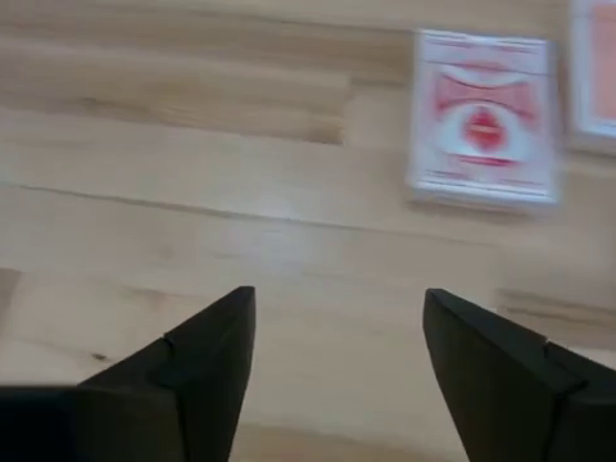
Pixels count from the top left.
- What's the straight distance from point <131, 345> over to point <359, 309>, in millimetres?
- roughly 108 millimetres
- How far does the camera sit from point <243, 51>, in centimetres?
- roughly 23.9 centimetres
